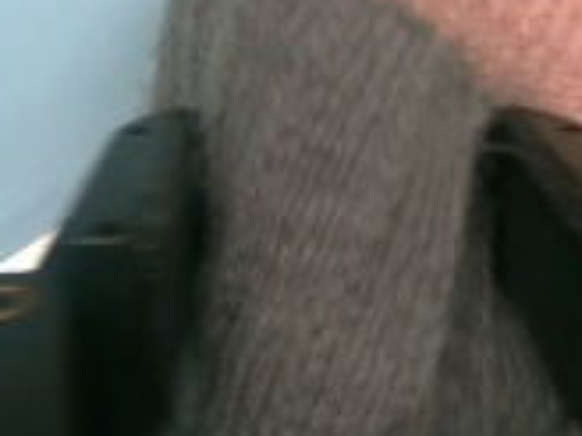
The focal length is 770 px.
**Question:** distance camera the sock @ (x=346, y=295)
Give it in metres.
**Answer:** 0.090

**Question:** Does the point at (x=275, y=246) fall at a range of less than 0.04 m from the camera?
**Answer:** No

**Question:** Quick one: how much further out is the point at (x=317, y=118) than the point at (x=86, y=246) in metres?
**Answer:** 0.022

